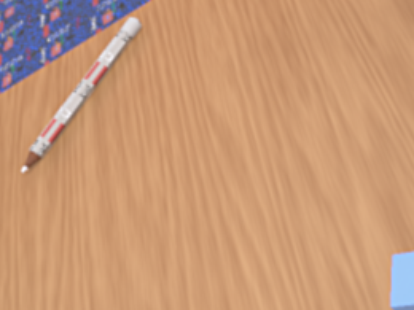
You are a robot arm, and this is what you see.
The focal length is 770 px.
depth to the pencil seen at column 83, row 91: 20.9 inches.
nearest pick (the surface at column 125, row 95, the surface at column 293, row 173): The surface at column 293, row 173.
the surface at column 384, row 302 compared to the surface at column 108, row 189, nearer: The surface at column 384, row 302.
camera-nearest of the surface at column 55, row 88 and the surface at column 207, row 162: The surface at column 207, row 162.
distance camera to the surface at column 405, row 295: 11.5 inches.
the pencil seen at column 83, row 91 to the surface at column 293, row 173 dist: 7.7 inches.
